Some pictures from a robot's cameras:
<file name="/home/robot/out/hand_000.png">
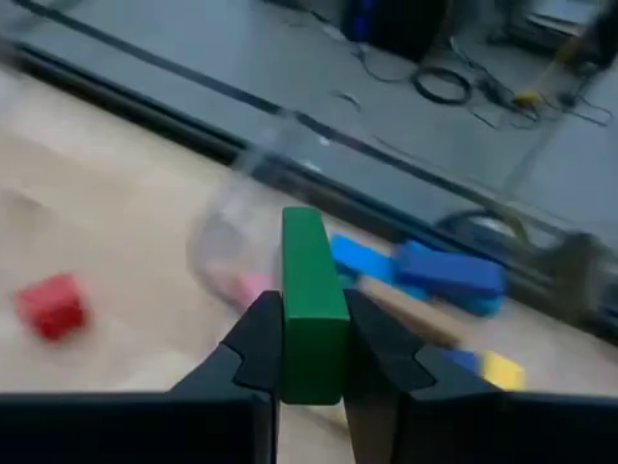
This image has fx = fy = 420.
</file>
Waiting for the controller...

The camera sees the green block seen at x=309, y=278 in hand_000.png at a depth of 4 inches.
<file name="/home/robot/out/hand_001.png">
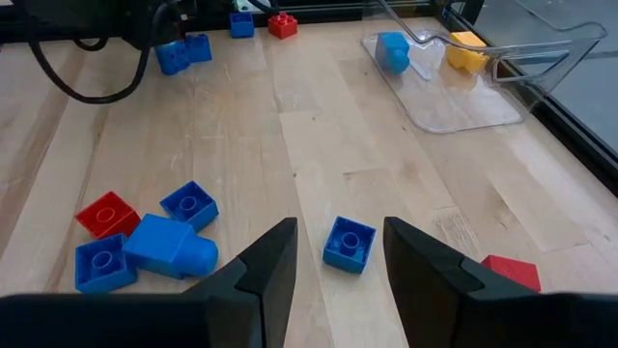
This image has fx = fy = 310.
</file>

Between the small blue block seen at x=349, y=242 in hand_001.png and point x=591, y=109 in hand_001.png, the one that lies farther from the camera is point x=591, y=109 in hand_001.png.
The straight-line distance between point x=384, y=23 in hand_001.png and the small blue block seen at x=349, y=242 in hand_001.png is 16 inches.
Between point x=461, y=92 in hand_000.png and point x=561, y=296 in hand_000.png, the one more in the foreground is point x=561, y=296 in hand_000.png.
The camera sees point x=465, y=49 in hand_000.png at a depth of 95 inches.
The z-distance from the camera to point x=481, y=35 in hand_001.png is 18 inches.
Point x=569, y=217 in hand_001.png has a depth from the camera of 11 inches.
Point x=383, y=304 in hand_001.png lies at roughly 9 inches from the camera.
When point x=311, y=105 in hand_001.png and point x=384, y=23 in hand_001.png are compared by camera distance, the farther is point x=384, y=23 in hand_001.png.
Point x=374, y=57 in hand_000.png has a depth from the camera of 86 inches.
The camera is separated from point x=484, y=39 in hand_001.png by 18 inches.
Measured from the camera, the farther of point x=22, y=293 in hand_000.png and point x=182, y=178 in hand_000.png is point x=182, y=178 in hand_000.png.
